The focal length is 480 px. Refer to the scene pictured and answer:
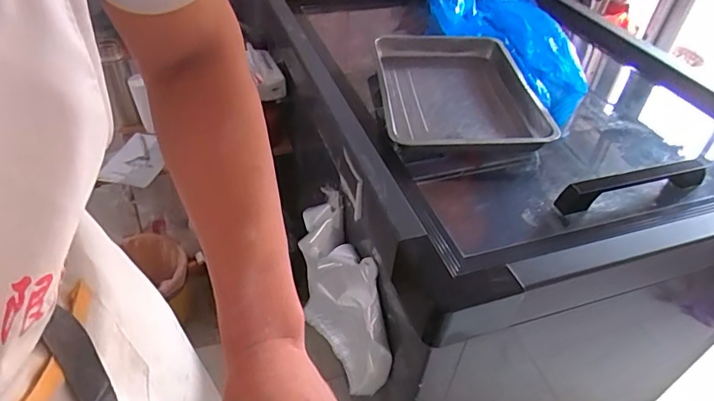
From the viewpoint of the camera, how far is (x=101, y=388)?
0.386 meters

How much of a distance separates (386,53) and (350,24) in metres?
0.948

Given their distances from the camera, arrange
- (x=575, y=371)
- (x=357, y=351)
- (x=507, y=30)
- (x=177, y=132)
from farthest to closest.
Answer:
(x=575, y=371) > (x=507, y=30) > (x=357, y=351) > (x=177, y=132)

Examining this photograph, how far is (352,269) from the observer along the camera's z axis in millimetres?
849

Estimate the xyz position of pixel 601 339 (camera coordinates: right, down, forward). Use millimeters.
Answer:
(780, 443, 1540)

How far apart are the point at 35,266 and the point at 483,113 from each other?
31.53 inches

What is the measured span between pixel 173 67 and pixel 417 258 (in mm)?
363

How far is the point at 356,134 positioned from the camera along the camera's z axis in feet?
2.619

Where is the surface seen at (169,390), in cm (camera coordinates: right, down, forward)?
(-19.7, 20.0, 50.8)

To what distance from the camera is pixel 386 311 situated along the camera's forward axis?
0.786m

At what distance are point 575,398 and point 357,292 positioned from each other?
3.093 ft

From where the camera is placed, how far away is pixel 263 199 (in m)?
0.392

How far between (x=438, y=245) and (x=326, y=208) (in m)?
0.353

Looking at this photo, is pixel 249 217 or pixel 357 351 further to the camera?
pixel 357 351

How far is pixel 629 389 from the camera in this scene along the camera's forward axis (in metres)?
1.443

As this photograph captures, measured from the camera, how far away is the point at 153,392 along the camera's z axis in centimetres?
48.3

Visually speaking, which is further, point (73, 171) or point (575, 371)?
point (575, 371)

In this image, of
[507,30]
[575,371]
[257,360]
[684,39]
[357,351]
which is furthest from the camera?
[684,39]

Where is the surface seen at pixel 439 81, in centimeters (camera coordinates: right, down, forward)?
(16.9, -24.3, 98.4)

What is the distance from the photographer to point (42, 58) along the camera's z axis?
19.8 centimetres

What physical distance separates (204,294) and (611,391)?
1.240 metres

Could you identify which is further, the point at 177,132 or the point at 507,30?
the point at 507,30

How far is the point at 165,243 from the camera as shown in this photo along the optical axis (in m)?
1.434
